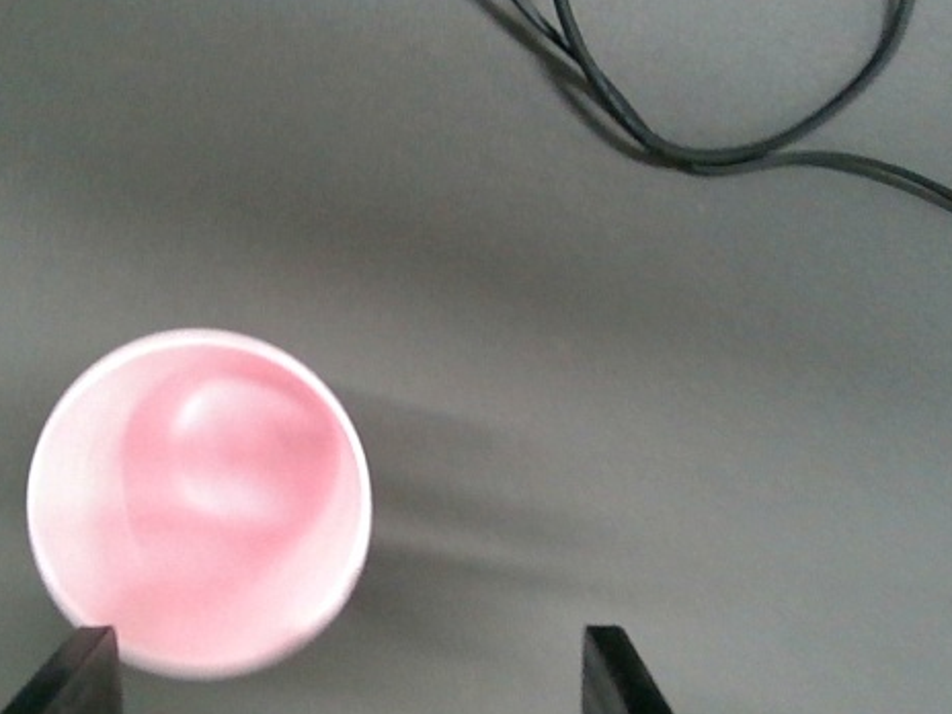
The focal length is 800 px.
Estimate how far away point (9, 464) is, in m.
0.258
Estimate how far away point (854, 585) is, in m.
0.270
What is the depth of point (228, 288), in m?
0.260
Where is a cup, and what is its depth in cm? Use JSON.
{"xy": [202, 495], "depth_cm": 24.4}
